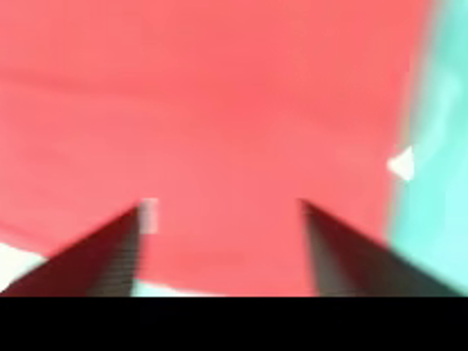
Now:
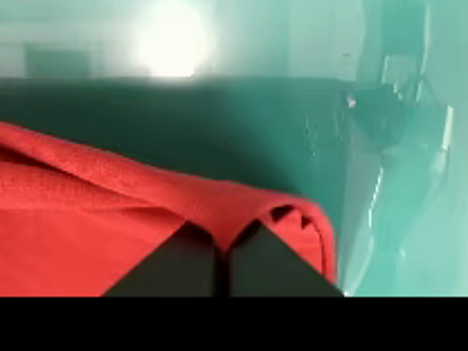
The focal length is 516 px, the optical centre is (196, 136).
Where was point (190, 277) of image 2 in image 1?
on the gripper
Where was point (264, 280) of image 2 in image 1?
on the gripper
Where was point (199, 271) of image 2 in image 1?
on the gripper
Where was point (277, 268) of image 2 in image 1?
on the gripper
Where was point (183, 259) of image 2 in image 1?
on the gripper
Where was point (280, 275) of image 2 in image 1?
on the gripper
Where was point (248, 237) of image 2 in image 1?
on the gripper
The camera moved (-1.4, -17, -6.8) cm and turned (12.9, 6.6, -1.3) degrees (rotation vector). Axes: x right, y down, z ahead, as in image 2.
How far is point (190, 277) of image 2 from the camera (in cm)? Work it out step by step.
Same point in image 1: it moves with the camera, so can't triangulate
Depth: about 11.2 cm
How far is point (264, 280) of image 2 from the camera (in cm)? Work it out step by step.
Same point in image 1: it moves with the camera, so can't triangulate
Depth: about 11.4 cm
